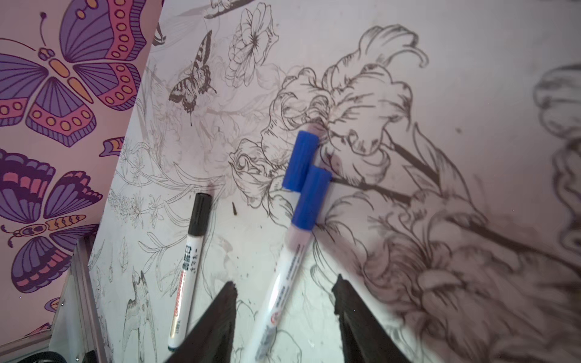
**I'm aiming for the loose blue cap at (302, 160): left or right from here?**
From what I can see, right.

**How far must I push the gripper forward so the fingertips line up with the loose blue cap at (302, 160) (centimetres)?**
Something like 5.1 cm.

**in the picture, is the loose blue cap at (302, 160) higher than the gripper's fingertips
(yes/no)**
Yes.

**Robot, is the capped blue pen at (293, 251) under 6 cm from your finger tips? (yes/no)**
yes

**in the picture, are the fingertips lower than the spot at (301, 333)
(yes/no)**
No.

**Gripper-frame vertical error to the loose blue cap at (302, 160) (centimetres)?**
Go 4.1 cm up.

